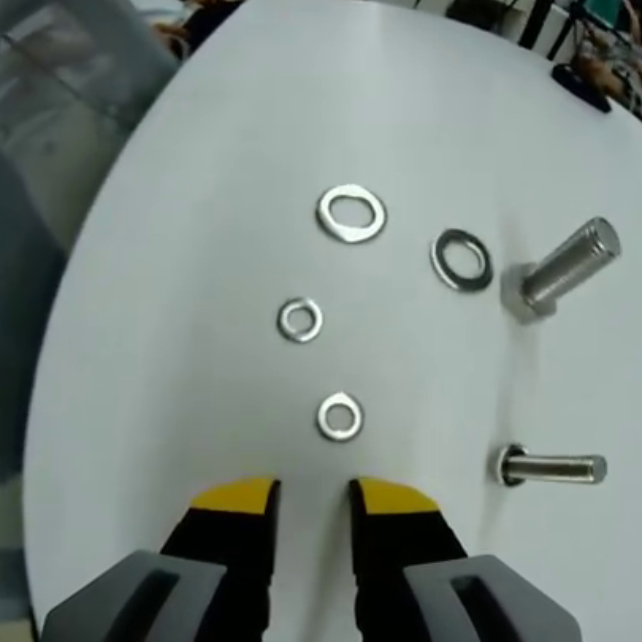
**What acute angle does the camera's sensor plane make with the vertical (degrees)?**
70

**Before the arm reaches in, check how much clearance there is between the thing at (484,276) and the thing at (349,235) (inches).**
1.0

